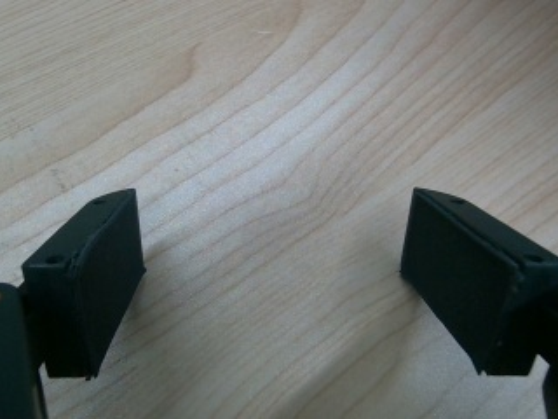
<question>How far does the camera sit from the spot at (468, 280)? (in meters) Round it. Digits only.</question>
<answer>0.07</answer>
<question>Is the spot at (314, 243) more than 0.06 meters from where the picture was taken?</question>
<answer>yes</answer>
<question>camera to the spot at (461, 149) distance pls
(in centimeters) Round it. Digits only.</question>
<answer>13</answer>
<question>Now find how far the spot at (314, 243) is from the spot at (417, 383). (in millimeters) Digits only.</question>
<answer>43</answer>
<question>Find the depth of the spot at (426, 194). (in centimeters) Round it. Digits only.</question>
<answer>9</answer>
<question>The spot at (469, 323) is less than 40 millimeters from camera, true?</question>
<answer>no</answer>
